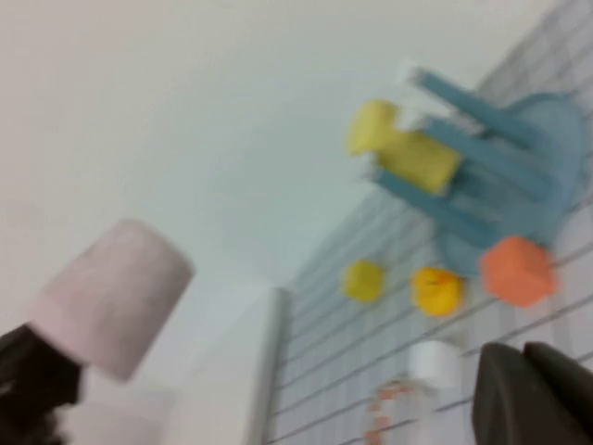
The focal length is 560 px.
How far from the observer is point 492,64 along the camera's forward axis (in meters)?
0.62

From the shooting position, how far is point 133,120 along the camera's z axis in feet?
2.35

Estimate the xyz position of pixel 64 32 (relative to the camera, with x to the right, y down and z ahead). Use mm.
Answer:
(-252, -221, 635)

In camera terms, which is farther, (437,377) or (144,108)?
(144,108)

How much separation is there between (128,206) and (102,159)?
0.299ft

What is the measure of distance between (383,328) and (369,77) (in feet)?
0.94

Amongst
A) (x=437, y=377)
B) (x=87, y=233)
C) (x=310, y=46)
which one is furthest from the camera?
(x=87, y=233)

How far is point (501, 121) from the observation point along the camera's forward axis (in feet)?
1.57

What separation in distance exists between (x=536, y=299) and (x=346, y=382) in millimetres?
265

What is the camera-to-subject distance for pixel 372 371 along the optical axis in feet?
1.91

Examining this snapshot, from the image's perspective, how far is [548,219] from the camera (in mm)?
435

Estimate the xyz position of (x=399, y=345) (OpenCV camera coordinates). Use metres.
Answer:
(0.109, 0.115, 0.554)

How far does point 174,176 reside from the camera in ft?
2.57

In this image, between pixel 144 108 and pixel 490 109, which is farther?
pixel 144 108

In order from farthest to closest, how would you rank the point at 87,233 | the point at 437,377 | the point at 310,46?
the point at 87,233 → the point at 310,46 → the point at 437,377

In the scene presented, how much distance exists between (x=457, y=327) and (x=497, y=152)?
154 mm

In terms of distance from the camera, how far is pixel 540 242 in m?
0.43

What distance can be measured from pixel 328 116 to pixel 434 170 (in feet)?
0.82

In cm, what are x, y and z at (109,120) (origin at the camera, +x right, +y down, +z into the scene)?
(-22.9, -14.0, 72.0)

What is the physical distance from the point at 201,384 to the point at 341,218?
505 millimetres

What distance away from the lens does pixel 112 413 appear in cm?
138.1

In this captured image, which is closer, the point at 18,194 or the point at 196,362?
the point at 18,194

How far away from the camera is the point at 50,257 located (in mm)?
951
